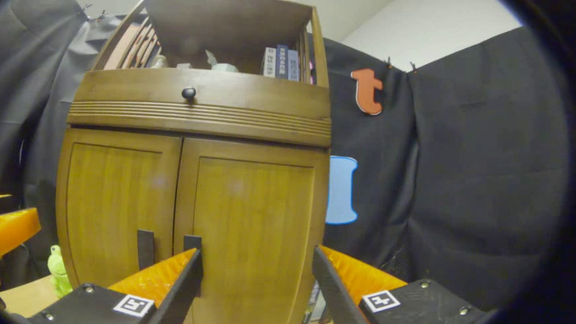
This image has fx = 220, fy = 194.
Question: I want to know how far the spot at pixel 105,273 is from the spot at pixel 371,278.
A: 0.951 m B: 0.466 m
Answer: B

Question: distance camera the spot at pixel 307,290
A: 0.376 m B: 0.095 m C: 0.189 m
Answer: A

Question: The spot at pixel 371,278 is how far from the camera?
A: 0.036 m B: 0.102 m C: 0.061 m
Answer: B

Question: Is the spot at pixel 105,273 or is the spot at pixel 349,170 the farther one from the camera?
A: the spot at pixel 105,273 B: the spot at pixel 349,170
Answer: B

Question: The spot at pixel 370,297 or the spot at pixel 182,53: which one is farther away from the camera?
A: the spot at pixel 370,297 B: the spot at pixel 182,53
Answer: B

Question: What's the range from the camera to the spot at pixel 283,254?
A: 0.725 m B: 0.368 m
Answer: B

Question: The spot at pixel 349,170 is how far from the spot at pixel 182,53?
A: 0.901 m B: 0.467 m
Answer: A

